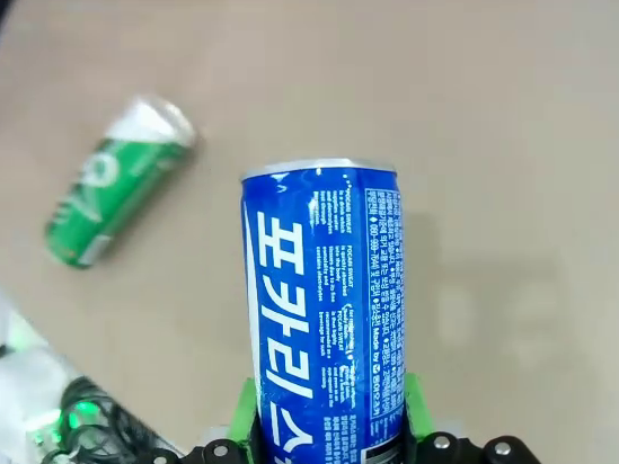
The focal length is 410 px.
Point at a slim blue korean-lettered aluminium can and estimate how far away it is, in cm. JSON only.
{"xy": [323, 331], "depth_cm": 10.1}
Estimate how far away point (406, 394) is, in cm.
12.6
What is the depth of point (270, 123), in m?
0.261
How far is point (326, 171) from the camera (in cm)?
9.6
